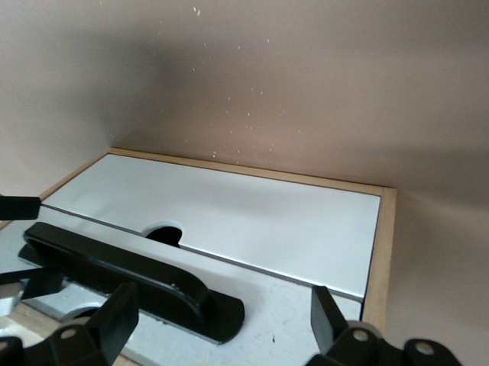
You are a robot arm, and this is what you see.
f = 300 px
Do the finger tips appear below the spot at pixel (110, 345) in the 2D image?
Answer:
No.
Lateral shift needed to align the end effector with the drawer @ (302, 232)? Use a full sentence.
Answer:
The horizontal offset in the image from the tool tip to the drawer @ (302, 232) is 5 centimeters right.
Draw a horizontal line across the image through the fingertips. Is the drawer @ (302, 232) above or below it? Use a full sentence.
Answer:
The drawer @ (302, 232) appears above the fingertips in the image.
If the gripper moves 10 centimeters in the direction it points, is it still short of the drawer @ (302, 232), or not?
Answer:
no
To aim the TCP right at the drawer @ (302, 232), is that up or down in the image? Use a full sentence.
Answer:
In the wrist camera image, pointing straight at the drawer @ (302, 232) requires the gripper to move up.
